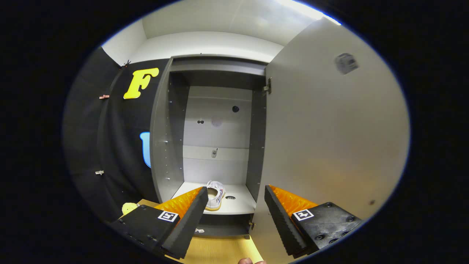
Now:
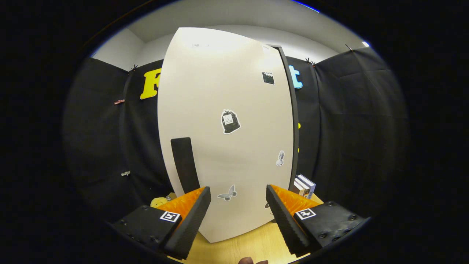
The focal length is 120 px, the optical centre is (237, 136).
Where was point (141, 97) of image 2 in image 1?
[124, 97]
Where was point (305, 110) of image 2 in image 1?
hidden
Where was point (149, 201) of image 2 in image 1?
[121, 205]
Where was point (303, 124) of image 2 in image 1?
hidden
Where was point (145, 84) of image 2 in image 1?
[131, 83]
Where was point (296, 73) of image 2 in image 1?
hidden
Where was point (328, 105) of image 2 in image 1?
hidden
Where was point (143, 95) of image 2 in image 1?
[126, 94]
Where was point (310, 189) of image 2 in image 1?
hidden
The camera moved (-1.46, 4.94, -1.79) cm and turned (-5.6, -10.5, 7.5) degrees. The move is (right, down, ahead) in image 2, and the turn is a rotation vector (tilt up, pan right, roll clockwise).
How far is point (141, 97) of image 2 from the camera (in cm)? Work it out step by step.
Same point in image 1: (124, 97)
Lens distortion: too large to triangulate
Depth: about 65.3 cm
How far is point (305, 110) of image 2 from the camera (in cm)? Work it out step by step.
Same point in image 1: hidden, so can't triangulate
Depth: about 90.7 cm
